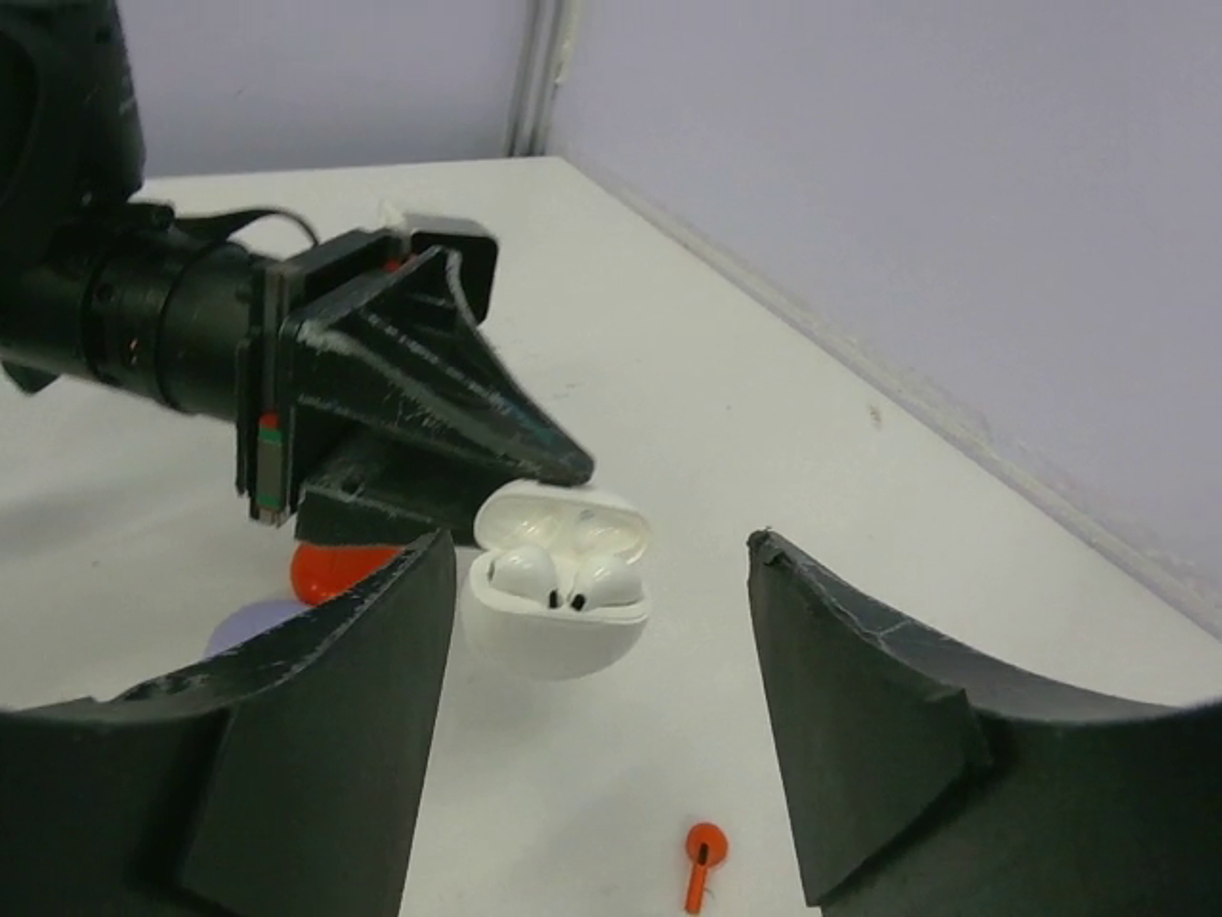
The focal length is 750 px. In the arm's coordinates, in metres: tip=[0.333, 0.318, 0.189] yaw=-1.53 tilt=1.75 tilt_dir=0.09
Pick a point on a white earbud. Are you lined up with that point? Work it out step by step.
White earbud: pixel (524, 572)
Going straight down, the gripper lands at: (470, 885)
Error right in the image ≈ -0.011 m (as if seen from straight overhead; perspective puts the point's pixel right of the landing spot)
Error up in the image ≈ 0.017 m
Image right, in the arm's axes = (cos(yaw), sin(yaw)) = (cos(-1.53), sin(-1.53)) = (0.041, -0.999)
Image up, in the arm's axes = (-sin(yaw), cos(yaw)) = (0.999, 0.041)
Move = error right × image right + error up × image up = -0.011 × (0.041, -0.999) + 0.017 × (0.999, 0.041) = (0.017, 0.012) m
Target = tip + move = (0.333, 0.318) + (0.017, 0.012) = (0.350, 0.330) m
Length of the move = √(0.017² + 0.012²) = 0.021 m
Lined up (within 0.02 m)? 0.021 ≥ 0.02, so no
